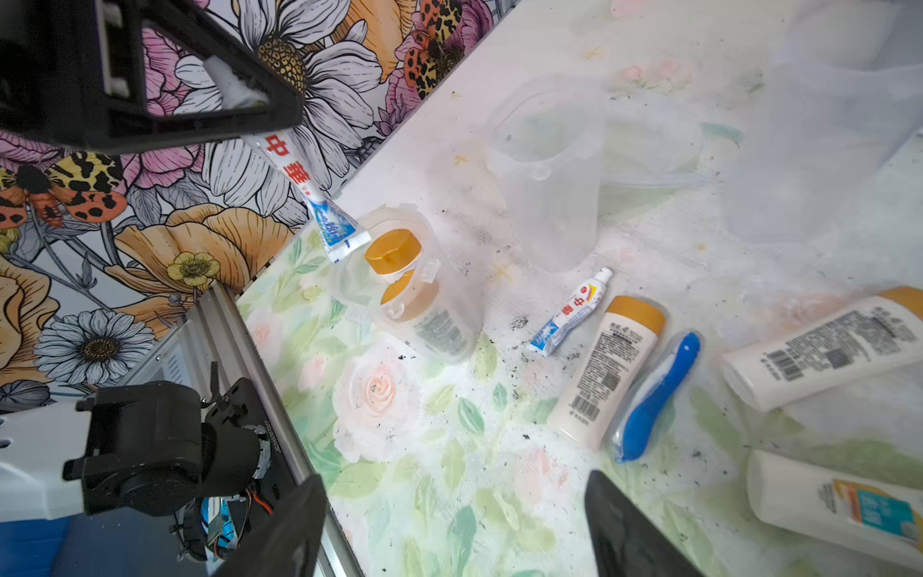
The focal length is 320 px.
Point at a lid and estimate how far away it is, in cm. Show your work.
Location: (395, 249)
Edge pixels: (371, 266), (415, 236)
Apparent size = sqrt((415 - 371)^2 + (266 - 236)^2) = 53 px
Physical size: about 3.9 cm
Depth = focal length * physical size / apparent size = 320 * 3.9 / 53 = 23.5 cm
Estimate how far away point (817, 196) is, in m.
0.261
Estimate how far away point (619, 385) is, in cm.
23.9
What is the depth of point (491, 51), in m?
0.504
